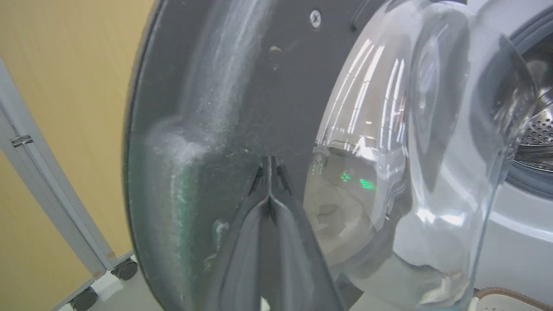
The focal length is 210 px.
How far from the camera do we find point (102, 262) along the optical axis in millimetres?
580

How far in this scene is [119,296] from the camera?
0.628 metres

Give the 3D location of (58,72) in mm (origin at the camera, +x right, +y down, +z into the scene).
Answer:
(-453, -165, 424)

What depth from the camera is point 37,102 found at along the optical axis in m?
0.395

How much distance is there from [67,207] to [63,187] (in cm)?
5.4

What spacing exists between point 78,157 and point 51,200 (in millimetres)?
109

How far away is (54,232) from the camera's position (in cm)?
46.5

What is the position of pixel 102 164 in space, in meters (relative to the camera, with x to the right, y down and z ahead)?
(-0.416, 0.035, 0.505)

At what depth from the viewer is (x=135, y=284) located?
0.660 meters

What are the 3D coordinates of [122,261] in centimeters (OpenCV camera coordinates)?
(-48.2, 36.0, 65.8)

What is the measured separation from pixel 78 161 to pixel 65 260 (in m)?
0.270

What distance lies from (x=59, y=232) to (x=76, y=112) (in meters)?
0.287

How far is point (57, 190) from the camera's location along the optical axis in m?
0.444

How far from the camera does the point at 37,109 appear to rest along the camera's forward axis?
0.397m

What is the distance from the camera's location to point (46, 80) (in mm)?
413

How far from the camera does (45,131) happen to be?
0.407 m
